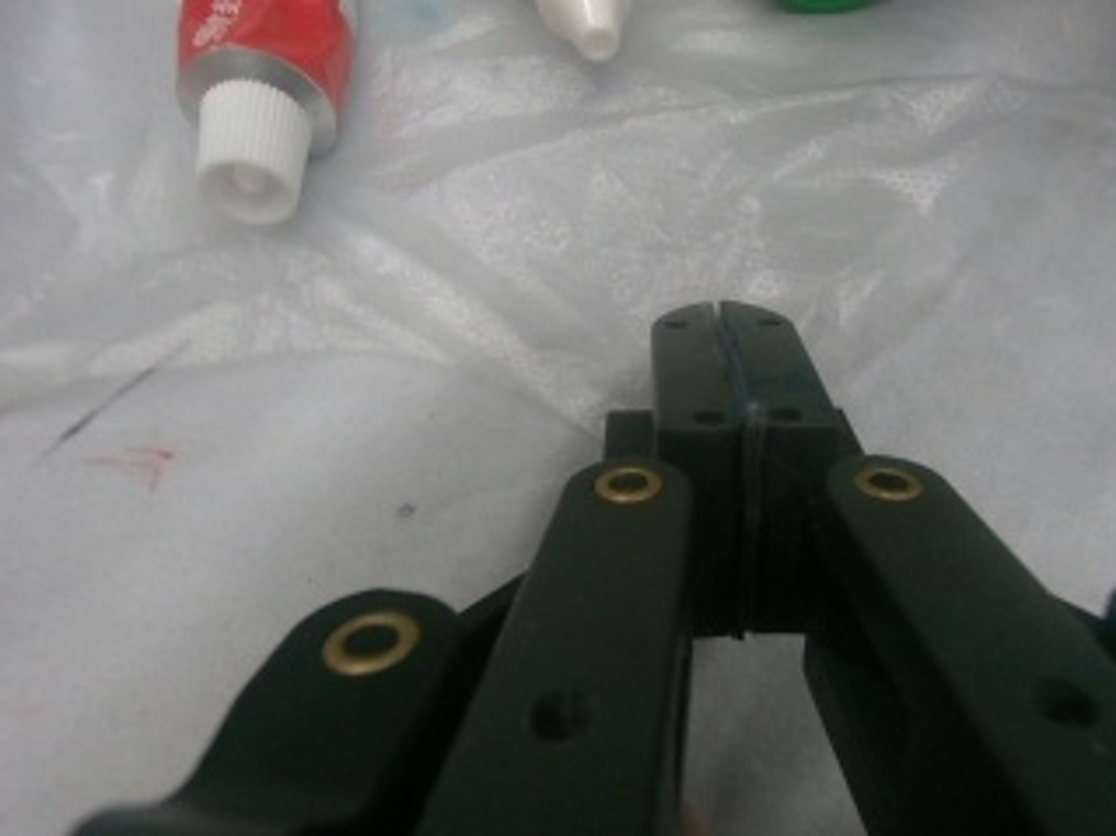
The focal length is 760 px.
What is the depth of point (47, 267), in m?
0.119
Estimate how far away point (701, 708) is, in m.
0.091
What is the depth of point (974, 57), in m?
0.139
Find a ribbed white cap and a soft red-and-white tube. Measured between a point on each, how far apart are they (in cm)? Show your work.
Ribbed white cap: pixel (257, 120), depth ≈ 11.2 cm
Soft red-and-white tube: pixel (264, 47), depth ≈ 11.3 cm
Difference across the image ≈ 1.1 cm
Depth difference = 11.3 - 11.2 = 0.1 cm
Distance = sqrt(difference across the image^2 + depth difference^2) = sqrt(1.1^2 + 0.1^2) = 1.1 cm
